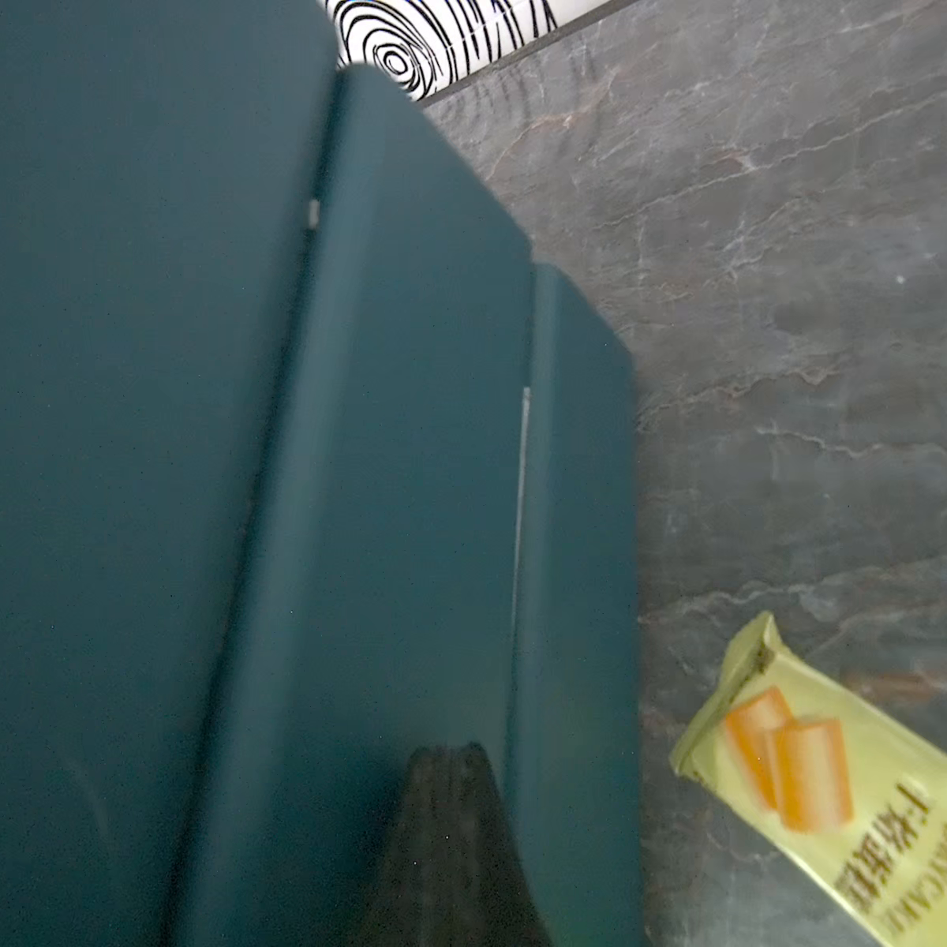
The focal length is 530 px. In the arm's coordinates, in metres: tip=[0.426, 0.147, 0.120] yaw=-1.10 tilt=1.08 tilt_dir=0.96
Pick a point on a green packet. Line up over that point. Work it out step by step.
Green packet: pixel (942, 862)
Going straight down, the gripper lands at: (449, 773)
Gap right in the image ≈ 0.060 m
Gap up in the image ≈ -0.018 m
Image right, in the arm's axes = (cos(yaw), sin(yaw)) = (cos(-1.10), sin(-1.10)) = (0.454, -0.891)
Image up, in the arm's axes = (-sin(yaw), cos(yaw)) = (0.891, 0.454)
Move = gap right × image right + gap up × image up = 0.060 × (0.454, -0.891) + (-0.018) × (0.891, 0.454) = (0.011, -0.062) m
Goal = tip + move = (0.426, 0.147) + (0.011, -0.062) = (0.437, 0.085) m
Length of the move = √(0.011² + (-0.062)²) = 0.063 m
Lined up before moving (within 0.02 m)? 0.063 ≥ 0.02, so no
